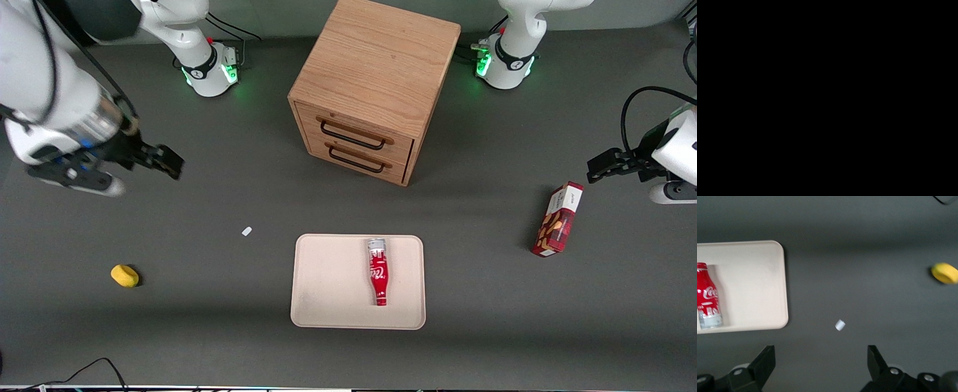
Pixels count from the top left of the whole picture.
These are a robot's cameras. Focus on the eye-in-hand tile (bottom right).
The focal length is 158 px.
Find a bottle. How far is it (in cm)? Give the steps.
Location: (706, 301)
Endpoints: (700, 262), (712, 327)
Apparent size = sqrt((712 - 700)**2 + (327 - 262)**2) = 66 px
Physical size ~ 19.0 cm
Depth = focal length * physical size / apparent size = 158 * 19.0 / 66 = 45.5 cm
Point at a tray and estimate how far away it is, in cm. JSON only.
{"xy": [758, 281], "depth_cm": 48.8}
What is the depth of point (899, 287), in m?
0.521
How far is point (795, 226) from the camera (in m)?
0.488
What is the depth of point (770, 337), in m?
0.500
